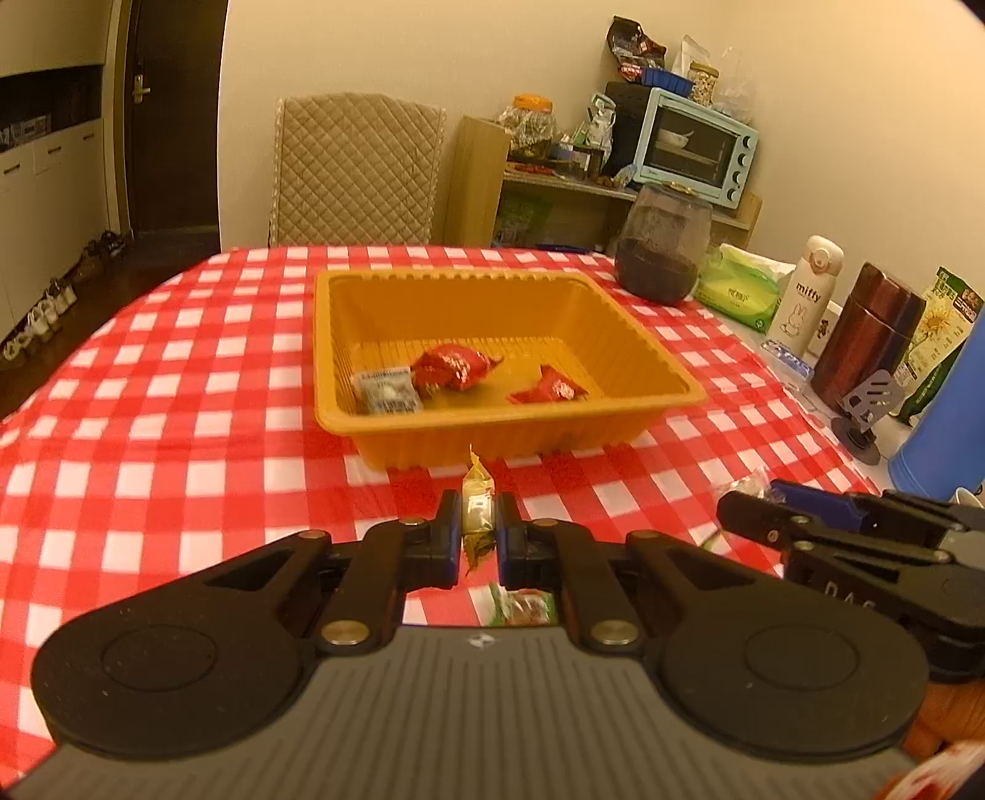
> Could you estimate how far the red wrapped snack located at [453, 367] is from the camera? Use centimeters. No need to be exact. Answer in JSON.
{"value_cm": 36}
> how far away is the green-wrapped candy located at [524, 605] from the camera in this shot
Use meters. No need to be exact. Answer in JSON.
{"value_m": 0.23}
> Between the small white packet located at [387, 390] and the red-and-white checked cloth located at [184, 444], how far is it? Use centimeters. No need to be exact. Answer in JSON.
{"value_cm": 16}
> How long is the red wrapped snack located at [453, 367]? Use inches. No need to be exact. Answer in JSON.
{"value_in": 3}
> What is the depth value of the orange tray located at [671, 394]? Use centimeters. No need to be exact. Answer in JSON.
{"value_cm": 31}
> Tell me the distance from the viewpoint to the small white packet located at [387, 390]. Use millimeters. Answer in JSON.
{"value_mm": 332}
